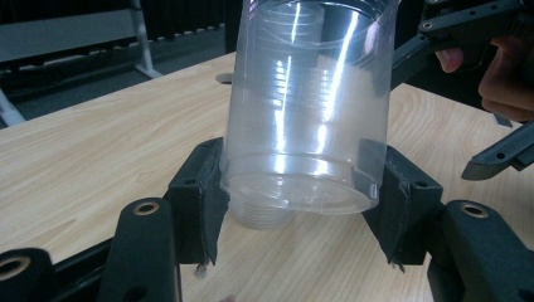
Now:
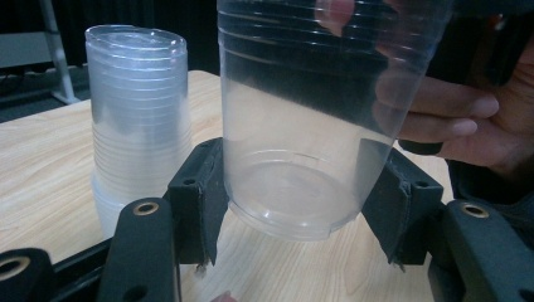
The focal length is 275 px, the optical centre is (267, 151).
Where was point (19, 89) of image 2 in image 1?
[109, 63]
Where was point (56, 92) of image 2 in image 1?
[138, 64]
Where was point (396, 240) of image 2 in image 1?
on the gripper
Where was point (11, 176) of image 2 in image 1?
[140, 132]
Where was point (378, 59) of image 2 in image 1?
moved
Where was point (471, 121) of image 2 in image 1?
out of view
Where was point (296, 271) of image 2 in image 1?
hidden
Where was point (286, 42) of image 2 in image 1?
moved
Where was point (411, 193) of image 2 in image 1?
on the gripper
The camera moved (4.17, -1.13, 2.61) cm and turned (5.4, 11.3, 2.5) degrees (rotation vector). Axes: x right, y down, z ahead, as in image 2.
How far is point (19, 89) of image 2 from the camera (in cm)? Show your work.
Same point in image 1: (109, 63)
Lens distortion: small
Without the rotation = (109, 63) rotated by (-5.4, -11.3, -2.5) degrees = (28, 89)
Disparity in x = 28 - 19 = 9 px, too small to triangulate
Depth by eye: about 161.3 cm
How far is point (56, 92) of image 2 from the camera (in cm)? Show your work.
Same point in image 1: (138, 64)
Lens distortion: small
Without the rotation = (138, 64) rotated by (-5.4, -11.3, -2.5) degrees = (65, 90)
Disparity in x = 65 - 56 = 9 px, too small to triangulate
Depth by eye: about 162.2 cm
